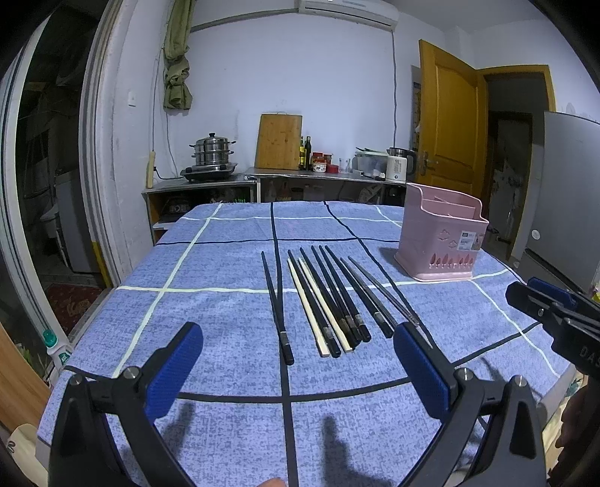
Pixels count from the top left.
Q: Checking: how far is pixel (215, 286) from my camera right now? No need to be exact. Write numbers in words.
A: Twenty-nine centimetres
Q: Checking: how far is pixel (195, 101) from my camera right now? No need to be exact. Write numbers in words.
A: One hundred thirty-five centimetres
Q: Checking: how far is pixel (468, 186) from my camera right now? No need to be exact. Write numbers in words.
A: One hundred fifty-two centimetres
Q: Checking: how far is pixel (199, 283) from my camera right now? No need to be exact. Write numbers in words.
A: Thirty centimetres
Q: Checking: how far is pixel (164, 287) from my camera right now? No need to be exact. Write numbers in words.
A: Twenty-eight centimetres
